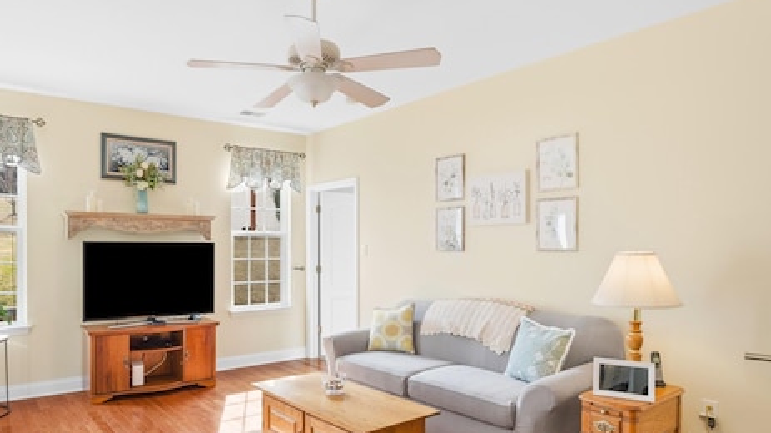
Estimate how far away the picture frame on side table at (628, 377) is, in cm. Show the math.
Edges: (592, 376), (656, 382)
Actual span ≈ 33.0 cm
Span in the image = √((656 - 592)² + (382 - 376)²) = 64 px
Focal length ≈ 540 px
Depth = focal length · actual span / span in the image = 540 · 33.0 / 64 = 278.4 cm
